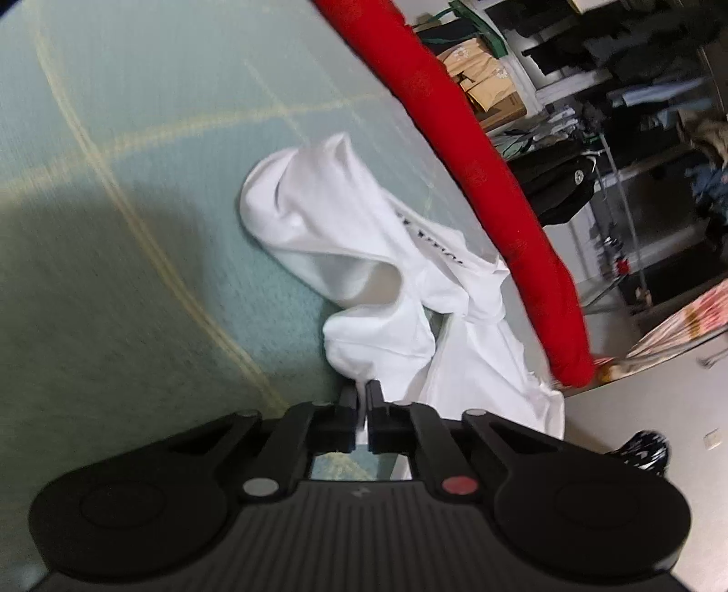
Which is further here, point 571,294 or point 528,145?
point 528,145

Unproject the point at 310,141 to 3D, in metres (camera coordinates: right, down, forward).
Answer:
(-0.030, -0.109, 0.199)

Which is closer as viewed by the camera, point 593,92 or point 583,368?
point 583,368

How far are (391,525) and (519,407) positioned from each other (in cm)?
31.6

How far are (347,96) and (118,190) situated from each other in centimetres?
28.4

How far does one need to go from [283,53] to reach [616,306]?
2.574 m

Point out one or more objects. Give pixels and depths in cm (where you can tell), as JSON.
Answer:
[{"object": "long red bolster", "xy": [478, 159], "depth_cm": 53.4}, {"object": "white cotton T-shirt", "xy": [364, 254]}]

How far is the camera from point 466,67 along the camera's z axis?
3.992 feet

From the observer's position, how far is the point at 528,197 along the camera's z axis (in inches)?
49.73

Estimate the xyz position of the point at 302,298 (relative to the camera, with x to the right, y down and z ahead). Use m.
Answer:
(-0.023, -0.005, 0.144)

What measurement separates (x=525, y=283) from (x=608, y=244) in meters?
2.027

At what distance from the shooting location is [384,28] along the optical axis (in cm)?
41.6

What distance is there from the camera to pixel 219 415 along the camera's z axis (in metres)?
0.097

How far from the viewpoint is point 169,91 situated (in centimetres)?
11.1

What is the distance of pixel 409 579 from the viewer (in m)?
0.038

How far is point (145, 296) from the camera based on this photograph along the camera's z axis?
87 mm

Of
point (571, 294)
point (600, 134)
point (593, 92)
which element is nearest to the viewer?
point (571, 294)

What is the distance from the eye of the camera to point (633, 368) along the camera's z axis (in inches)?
58.65
